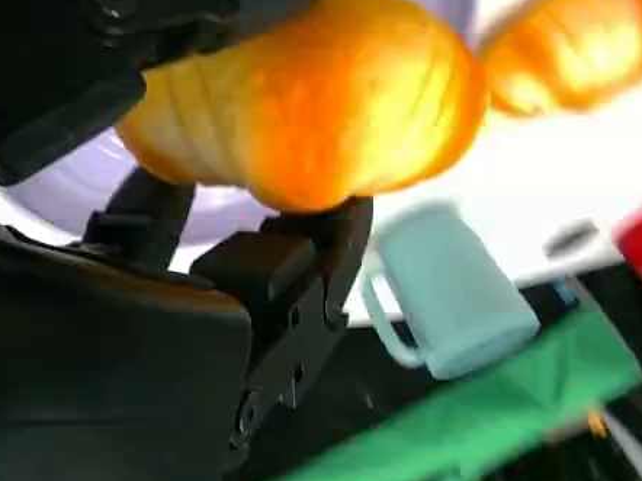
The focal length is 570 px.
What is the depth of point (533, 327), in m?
0.396
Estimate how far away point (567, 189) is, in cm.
46.7
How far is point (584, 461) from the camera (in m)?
3.152
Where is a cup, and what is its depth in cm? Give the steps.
Position in the image: (468, 314)
Edge pixels: (379, 335), (493, 259)
Apparent size = sqrt((493 - 379)^2 + (335 - 259)^2) = 137 px
True size ≈ 9.7 cm
Depth = focal length * true size / apparent size = 570 * 9.7 / 137 = 40.4 cm
